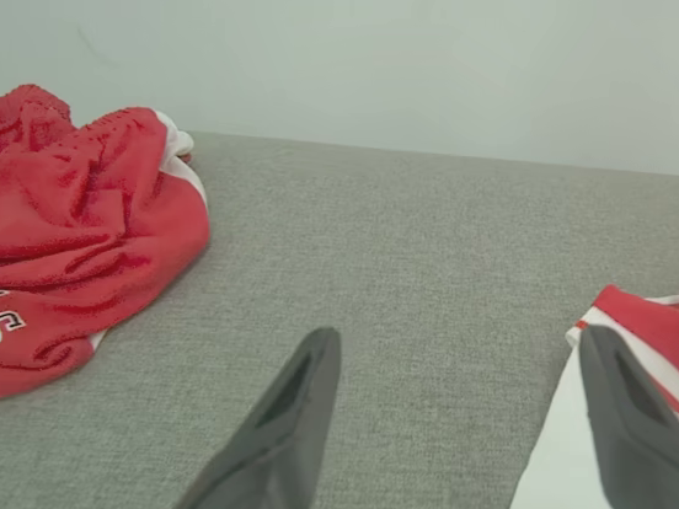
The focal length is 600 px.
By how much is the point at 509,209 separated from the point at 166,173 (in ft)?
0.609

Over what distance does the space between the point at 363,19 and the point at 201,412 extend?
0.434m

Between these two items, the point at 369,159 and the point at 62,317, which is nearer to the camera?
the point at 62,317

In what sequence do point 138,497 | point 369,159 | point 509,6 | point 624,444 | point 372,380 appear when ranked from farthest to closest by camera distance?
1. point 509,6
2. point 369,159
3. point 372,380
4. point 138,497
5. point 624,444

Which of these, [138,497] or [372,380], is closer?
[138,497]

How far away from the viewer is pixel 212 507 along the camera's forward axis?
7.3cm

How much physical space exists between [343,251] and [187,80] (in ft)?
1.223

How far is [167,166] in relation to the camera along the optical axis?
346mm

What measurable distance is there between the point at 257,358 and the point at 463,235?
0.427ft

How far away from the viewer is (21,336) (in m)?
0.221

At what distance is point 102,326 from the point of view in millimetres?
241

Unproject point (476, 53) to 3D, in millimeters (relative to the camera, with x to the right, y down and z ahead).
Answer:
(126, -183, 544)

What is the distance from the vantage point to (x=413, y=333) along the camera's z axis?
0.237 meters

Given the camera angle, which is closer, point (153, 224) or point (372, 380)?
point (372, 380)

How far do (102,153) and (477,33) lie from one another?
350mm

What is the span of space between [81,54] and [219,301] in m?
0.436

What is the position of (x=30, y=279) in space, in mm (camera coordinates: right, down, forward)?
(-113, 10, 241)

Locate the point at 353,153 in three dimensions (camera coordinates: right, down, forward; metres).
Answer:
(0.012, -0.070, 0.426)

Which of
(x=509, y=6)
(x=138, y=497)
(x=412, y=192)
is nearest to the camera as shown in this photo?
(x=138, y=497)

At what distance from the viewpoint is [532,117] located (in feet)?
1.839

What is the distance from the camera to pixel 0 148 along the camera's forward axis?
14.57 inches

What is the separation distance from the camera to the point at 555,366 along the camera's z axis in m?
0.216

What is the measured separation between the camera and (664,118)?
539 millimetres
